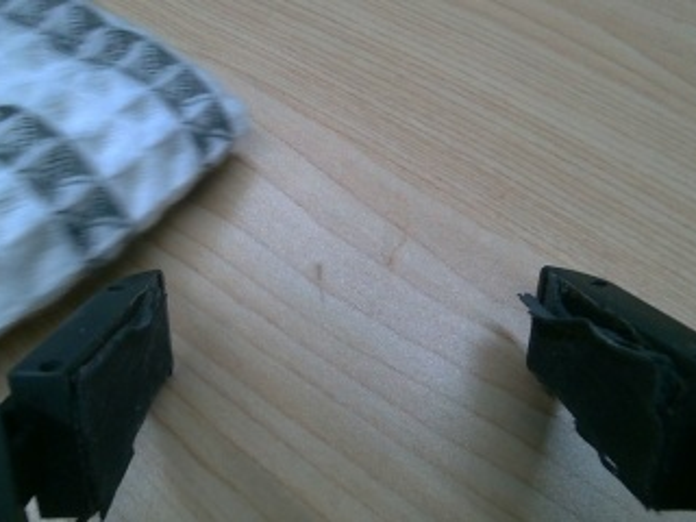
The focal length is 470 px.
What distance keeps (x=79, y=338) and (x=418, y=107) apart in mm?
114

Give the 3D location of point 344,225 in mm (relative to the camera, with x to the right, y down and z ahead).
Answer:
(-1, -9, 121)

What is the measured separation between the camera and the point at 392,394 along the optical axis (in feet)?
0.331

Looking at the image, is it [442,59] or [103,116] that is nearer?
[103,116]

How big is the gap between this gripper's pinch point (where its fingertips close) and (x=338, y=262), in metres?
0.007

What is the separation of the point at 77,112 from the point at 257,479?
91 millimetres

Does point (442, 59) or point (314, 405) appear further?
point (442, 59)

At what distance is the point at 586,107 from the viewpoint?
147mm

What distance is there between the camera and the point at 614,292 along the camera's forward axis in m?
0.081

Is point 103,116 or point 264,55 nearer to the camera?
point 103,116

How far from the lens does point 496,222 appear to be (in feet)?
0.408

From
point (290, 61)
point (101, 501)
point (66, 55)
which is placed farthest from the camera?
point (290, 61)

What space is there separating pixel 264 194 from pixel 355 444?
6.6 cm

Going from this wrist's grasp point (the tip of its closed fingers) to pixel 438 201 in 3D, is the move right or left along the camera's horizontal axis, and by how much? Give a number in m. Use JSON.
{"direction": "right", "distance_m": 0.024}

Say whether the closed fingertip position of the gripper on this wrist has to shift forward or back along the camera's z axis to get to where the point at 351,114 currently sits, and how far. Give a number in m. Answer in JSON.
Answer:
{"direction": "forward", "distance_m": 0.027}

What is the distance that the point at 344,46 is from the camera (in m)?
0.154

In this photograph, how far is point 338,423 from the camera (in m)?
0.097

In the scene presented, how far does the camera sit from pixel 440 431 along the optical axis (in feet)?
0.322

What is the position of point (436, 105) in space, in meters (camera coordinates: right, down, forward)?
(0.026, -0.046, 0.144)

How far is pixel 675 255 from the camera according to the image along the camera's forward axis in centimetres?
12.3

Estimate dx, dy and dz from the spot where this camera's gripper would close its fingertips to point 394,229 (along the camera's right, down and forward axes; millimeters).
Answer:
(12, -14, 8)

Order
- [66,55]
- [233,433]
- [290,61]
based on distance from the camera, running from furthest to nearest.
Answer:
1. [290,61]
2. [66,55]
3. [233,433]

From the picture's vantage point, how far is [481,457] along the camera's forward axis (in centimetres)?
9.6

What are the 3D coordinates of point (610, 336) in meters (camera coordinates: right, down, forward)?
(0.039, 0.011, 0.073)

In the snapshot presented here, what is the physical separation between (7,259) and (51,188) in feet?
0.056

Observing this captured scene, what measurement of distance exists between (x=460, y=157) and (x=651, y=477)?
3.53 inches

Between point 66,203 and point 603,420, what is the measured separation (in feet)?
0.344
